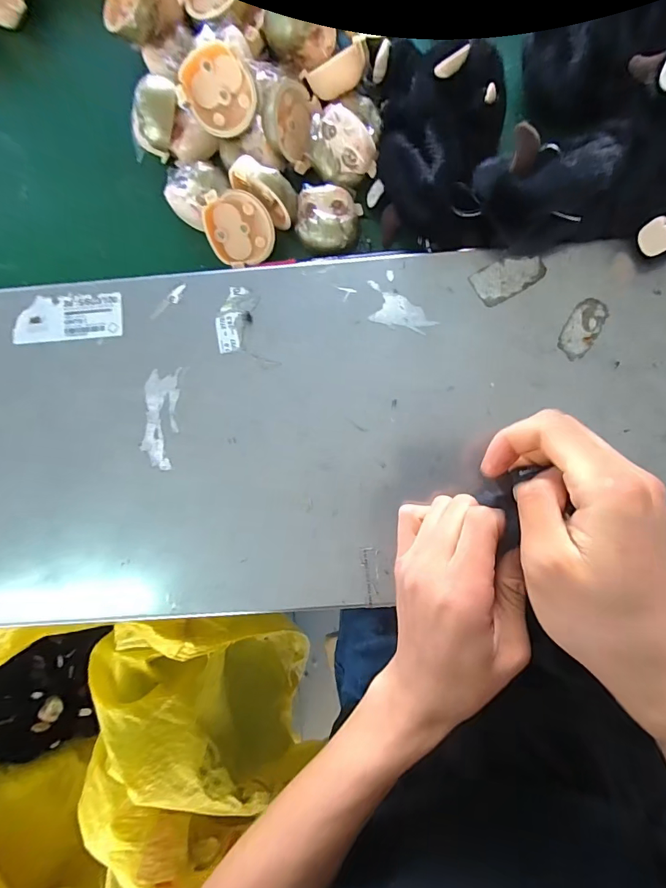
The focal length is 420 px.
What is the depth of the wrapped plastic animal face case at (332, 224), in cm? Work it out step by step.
Endpoints: (328, 183), (328, 255)
True size ≈ 5.3 cm
Apparent size = 255 − 183 = 72 px
Depth = focal length × true size ÷ apparent size = 420 × 5.3 ÷ 72 = 30.9 cm
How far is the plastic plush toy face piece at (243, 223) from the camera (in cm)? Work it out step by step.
Endpoints: (237, 189), (237, 267)
True size ≈ 5.8 cm
Apparent size = 267 − 189 = 78 px
Depth = focal length × true size ÷ apparent size = 420 × 5.8 ÷ 78 = 31.2 cm
